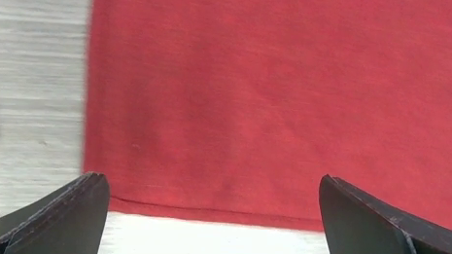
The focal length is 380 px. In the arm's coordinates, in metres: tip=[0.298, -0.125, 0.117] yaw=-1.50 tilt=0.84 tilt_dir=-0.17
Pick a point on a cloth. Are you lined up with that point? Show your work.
Cloth: at (280, 46)
Spot straight below the gripper: (172, 155)
Gap right in the image ≈ 0.073 m
Gap up in the image ≈ 0.074 m
Image right, in the arm's axes = (cos(yaw), sin(yaw)) = (cos(-1.50), sin(-1.50)) = (0.071, -0.997)
Image up, in the arm's axes = (-sin(yaw), cos(yaw)) = (0.997, 0.071)
Move = gap right × image right + gap up × image up = 0.073 × (0.071, -0.997) + 0.074 × (0.997, 0.071) = (0.079, -0.068) m
Target = tip + move = (0.298, -0.125) + (0.079, -0.068) = (0.377, -0.193) m
Distance to move = √(0.079² + (-0.068)²) = 0.104 m
Lined up (within 0.02 m)? 0.104 ≥ 0.02, so no
